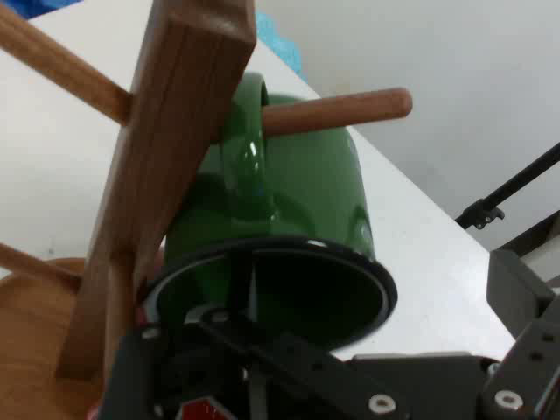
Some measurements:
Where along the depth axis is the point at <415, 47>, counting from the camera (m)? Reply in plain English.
The estimated depth of the point at <415, 47> from the camera is 0.917 m.

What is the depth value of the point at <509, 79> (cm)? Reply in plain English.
From where the picture was taken, the point at <509, 79> is about 88.4 cm away.

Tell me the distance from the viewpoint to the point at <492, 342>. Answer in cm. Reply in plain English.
The point at <492, 342> is at a depth of 60.3 cm.

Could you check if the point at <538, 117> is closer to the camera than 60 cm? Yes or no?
no

